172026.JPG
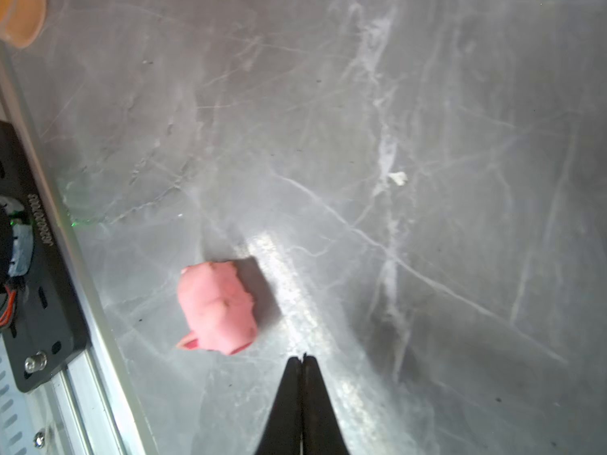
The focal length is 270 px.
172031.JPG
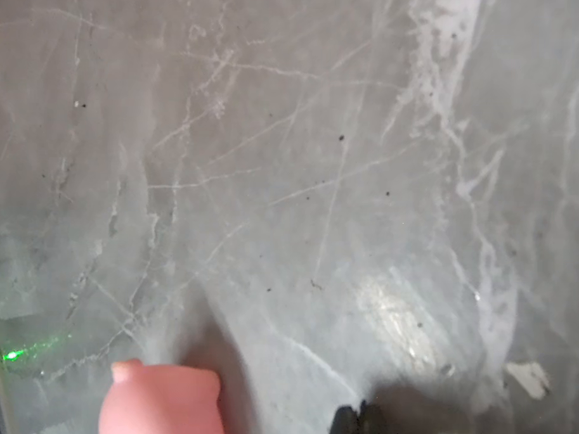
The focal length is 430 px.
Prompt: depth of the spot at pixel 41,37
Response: Approx. 20.4 cm

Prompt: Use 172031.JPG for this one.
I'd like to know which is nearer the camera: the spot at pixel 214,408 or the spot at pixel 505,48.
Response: The spot at pixel 505,48

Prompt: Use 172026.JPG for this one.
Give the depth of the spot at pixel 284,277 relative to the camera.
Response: Approx. 14.4 cm

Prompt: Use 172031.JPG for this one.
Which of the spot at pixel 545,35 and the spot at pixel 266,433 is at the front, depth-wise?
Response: The spot at pixel 545,35

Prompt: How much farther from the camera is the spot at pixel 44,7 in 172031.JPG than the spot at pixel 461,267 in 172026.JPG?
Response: 8.5 cm

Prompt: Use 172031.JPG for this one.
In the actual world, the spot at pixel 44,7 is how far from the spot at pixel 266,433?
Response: Approx. 19.3 cm

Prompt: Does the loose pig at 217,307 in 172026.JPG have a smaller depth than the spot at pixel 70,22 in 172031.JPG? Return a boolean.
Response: True

